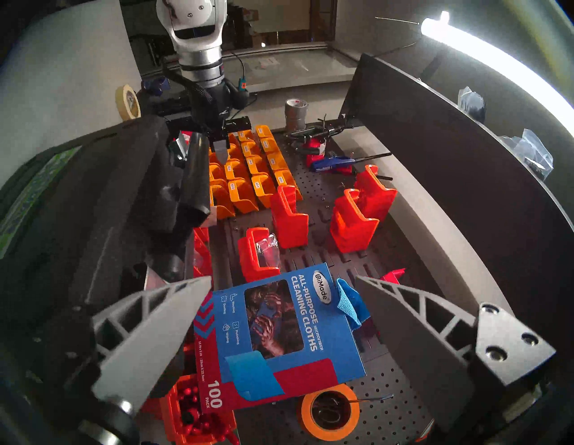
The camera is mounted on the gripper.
the surface at 173,121 depth estimate:
0.804 meters
the surface at 251,42 depth value:
3.476 meters
depth reading for the surface at 335,331:
0.309 meters
closest to lens, the surface at 295,162 or the surface at 282,328:
The surface at 282,328
distance from camera to the surface at 372,428:
0.358 meters
camera depth of the surface at 209,123:
0.390 meters
